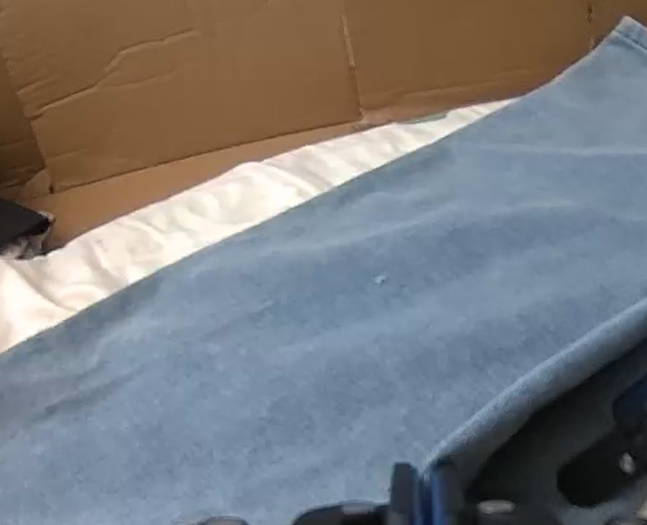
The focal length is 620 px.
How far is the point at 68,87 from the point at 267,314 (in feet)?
0.946

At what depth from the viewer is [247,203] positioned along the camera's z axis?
1.205 feet

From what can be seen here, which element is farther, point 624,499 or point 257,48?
point 257,48

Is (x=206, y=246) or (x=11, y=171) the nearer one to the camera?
(x=206, y=246)

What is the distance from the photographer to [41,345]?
0.968 ft

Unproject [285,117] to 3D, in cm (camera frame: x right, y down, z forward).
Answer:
(-3.1, -11.0, 46.3)

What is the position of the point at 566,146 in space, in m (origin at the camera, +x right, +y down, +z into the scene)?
(0.139, -0.070, 0.337)

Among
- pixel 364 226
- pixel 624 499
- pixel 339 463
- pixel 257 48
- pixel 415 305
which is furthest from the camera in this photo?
pixel 257 48

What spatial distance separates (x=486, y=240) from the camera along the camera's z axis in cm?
27.9

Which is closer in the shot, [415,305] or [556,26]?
[415,305]

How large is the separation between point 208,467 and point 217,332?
7.0 cm

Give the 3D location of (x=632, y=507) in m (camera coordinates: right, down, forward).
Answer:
(0.094, 0.075, 0.162)

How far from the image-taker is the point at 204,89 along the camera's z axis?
44.6cm

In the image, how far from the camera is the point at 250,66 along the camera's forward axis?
438 mm

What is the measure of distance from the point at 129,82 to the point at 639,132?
14.02 inches

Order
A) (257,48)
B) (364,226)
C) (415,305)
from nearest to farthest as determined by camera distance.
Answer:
1. (415,305)
2. (364,226)
3. (257,48)

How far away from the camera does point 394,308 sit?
261mm

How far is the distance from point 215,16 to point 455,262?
0.265m

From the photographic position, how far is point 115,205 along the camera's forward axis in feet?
1.510

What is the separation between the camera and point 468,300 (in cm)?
25.4

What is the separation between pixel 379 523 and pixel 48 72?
17.49 inches

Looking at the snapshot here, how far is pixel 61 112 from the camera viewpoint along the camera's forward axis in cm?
45.1

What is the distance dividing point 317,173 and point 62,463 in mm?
228
